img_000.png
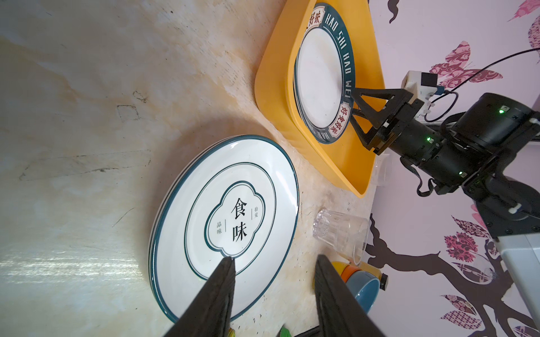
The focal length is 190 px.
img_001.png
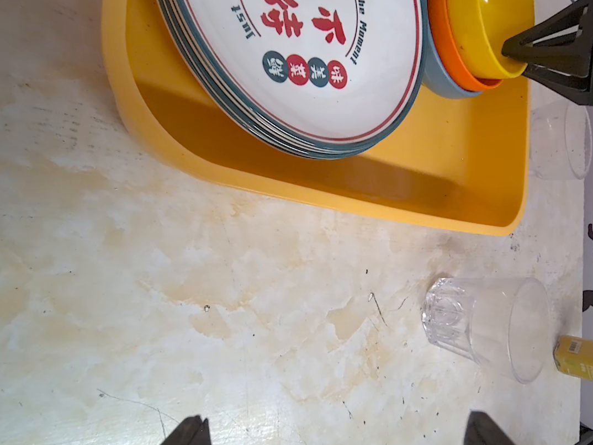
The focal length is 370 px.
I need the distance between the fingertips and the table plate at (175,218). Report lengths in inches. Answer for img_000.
4.3 inches
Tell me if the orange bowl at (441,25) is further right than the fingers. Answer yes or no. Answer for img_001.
Yes
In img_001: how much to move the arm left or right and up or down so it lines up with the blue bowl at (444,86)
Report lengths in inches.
Right 4.2 inches / up 1.7 inches
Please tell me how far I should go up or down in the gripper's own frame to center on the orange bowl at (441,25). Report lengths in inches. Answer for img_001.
Up 3.5 inches
